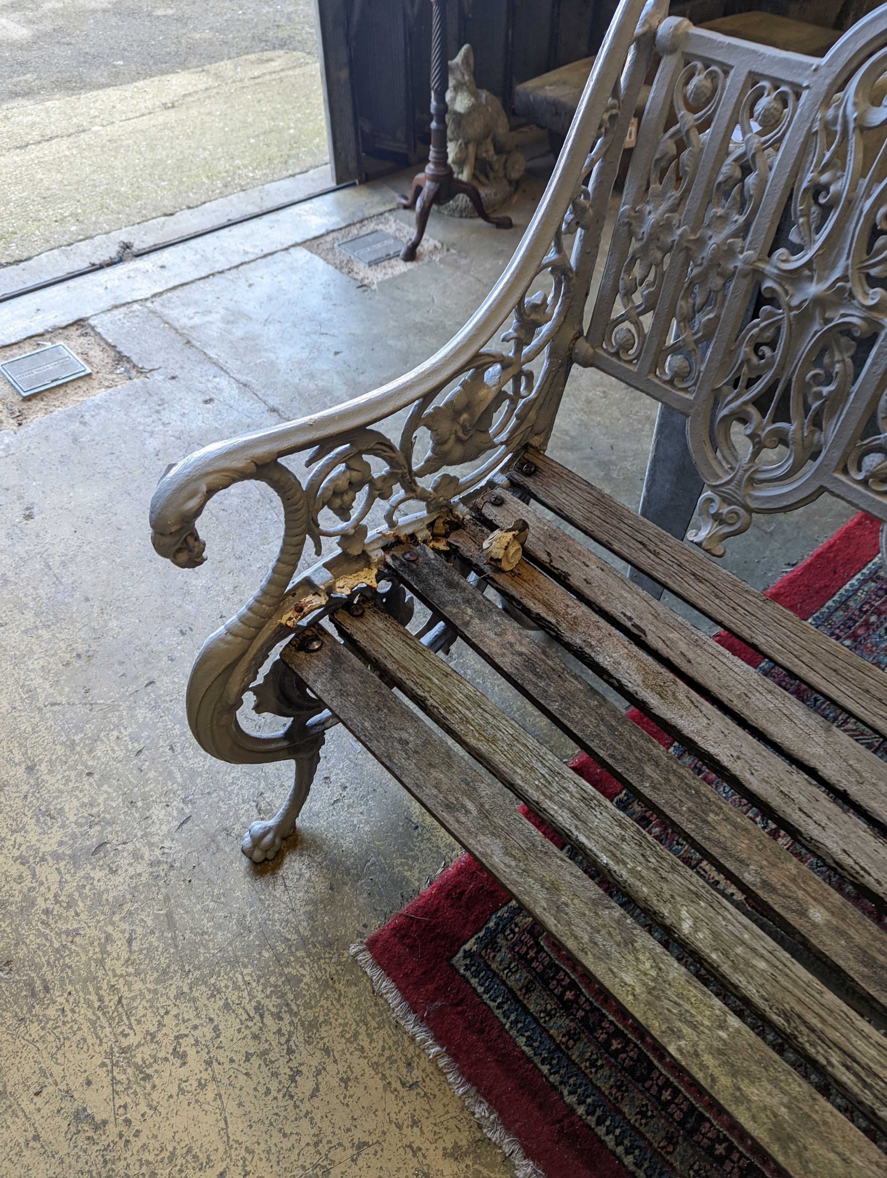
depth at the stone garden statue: 3.11m
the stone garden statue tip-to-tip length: 0.45m
